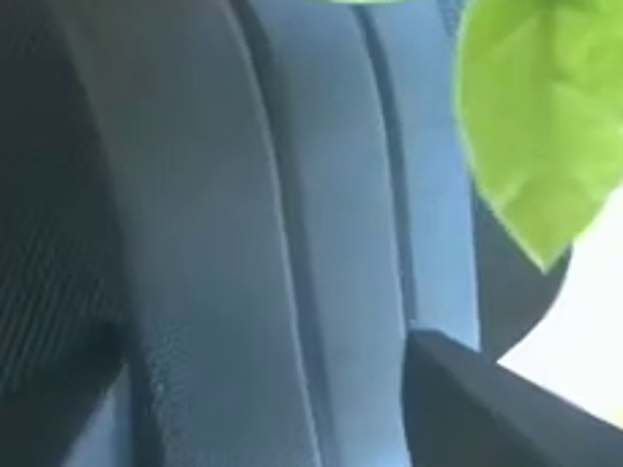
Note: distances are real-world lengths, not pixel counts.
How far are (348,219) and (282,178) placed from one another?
14mm

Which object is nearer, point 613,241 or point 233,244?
point 233,244

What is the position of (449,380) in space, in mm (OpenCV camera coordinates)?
(14, 15, 95)

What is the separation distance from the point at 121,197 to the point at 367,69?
44 mm

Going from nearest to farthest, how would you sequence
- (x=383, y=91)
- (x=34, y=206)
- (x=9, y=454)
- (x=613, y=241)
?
(x=9, y=454) → (x=34, y=206) → (x=383, y=91) → (x=613, y=241)

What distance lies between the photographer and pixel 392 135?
0.447 feet

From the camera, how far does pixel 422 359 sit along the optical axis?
0.345 ft

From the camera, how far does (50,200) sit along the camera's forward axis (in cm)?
10.8

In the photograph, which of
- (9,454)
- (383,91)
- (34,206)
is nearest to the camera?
(9,454)

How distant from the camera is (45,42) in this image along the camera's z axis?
0.10 m

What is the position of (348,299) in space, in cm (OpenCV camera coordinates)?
(0.5, 1.0, 13.4)

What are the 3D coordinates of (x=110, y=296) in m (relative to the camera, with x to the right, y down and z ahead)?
(-0.025, 0.008, 0.109)

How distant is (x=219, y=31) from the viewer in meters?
0.12

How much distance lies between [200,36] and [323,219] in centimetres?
3.2

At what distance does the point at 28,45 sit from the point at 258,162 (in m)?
0.03

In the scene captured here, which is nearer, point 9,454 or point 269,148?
point 9,454

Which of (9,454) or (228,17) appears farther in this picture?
(228,17)

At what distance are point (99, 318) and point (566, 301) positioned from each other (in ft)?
0.63

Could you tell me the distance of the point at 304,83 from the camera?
4.88 inches

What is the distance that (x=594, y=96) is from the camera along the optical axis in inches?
2.50

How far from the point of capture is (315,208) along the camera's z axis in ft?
0.42

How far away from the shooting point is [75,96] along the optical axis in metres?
0.10
